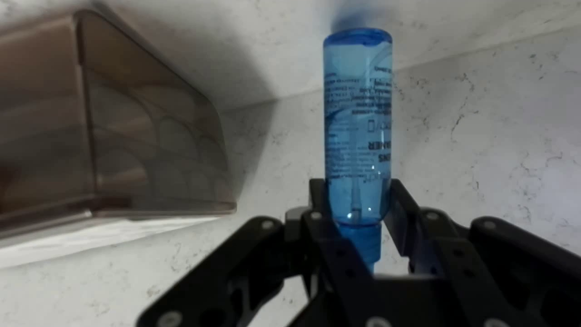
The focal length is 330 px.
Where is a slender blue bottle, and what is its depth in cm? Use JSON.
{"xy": [357, 114], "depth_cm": 14.4}
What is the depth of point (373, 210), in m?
0.150
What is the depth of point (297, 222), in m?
0.132
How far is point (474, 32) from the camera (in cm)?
19.9
